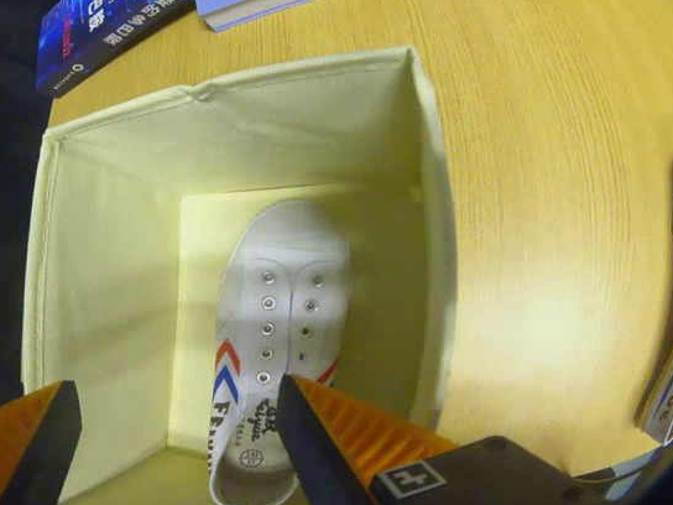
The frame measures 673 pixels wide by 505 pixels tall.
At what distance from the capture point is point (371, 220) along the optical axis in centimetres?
29.6

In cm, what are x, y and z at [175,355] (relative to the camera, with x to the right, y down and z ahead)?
(-13.0, 10.3, 31.4)

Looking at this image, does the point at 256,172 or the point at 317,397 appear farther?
the point at 256,172

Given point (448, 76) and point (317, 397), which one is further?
point (448, 76)

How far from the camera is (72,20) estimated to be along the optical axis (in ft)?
1.142

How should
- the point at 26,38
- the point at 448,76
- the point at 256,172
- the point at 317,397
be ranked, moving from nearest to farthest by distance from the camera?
the point at 317,397 → the point at 256,172 → the point at 448,76 → the point at 26,38

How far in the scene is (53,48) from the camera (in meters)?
0.362

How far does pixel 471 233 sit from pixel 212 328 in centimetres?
22.0

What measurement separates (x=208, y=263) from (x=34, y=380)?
175 millimetres

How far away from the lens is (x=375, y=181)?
11.40 inches

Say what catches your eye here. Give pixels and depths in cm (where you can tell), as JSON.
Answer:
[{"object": "open pale-yellow fabric storage box", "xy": [118, 261], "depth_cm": 23.5}, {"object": "dark blue book", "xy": [118, 4], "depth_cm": 31.3}, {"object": "wooden table", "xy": [551, 138]}]

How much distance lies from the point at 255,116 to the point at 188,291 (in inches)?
7.66

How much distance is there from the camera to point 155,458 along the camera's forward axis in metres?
0.285

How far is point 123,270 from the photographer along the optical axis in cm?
24.1

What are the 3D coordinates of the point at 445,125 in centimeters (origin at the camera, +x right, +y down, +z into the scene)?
(9.5, -10.9, 30.5)

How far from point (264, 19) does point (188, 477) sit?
0.484m

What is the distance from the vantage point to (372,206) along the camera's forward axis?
0.295 metres

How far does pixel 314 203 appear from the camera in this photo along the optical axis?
11.80 inches
